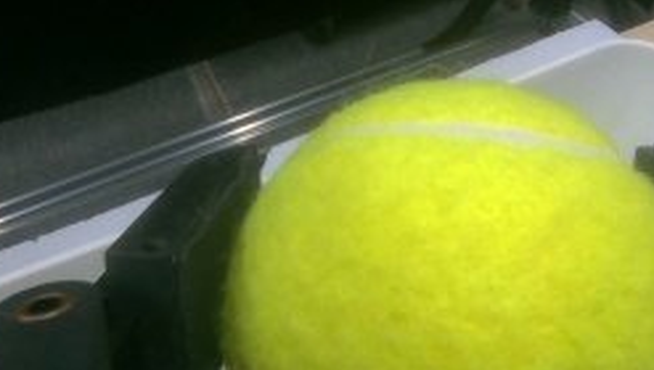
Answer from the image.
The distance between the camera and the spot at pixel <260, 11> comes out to 4 feet.
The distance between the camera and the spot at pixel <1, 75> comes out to 4 feet.
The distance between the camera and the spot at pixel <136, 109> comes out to 4 feet.
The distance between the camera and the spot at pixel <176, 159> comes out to 4 feet.
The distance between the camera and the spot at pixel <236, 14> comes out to 4 feet.
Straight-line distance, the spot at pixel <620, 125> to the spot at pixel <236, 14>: 4 feet.
